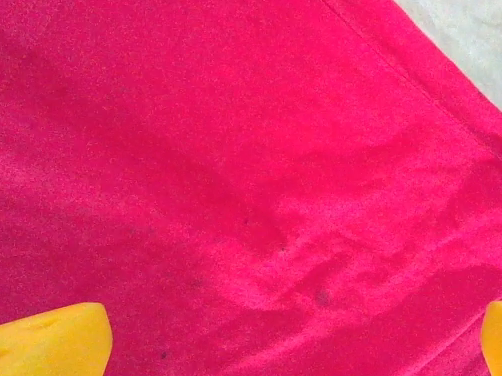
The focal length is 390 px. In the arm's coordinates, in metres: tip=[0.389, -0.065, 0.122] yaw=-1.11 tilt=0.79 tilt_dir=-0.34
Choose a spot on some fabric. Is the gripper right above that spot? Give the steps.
Fabric: pixel (232, 153)
Where the gripper would land: (161, 267)
Offset right in the picture ≈ 0.034 m
Offset up in the picture ≈ 0.052 m
Picture right, in the arm's axes = (cos(yaw), sin(yaw)) = (cos(-1.11), sin(-1.11)) = (0.445, -0.896)
Picture up, in the arm's axes = (-sin(yaw), cos(yaw)) = (0.896, 0.445)
Move = offset right × picture right + offset up × picture up = 0.034 × (0.445, -0.896) + 0.052 × (0.896, 0.445) = (0.062, -0.007) m
Goal = tip + move = (0.389, -0.065) + (0.062, -0.007) = (0.451, -0.072) m
Length of the move = √(0.062² + (-0.007)²) = 0.062 m
Lined up (within 0.02 m)? 0.062 ≥ 0.02, so no
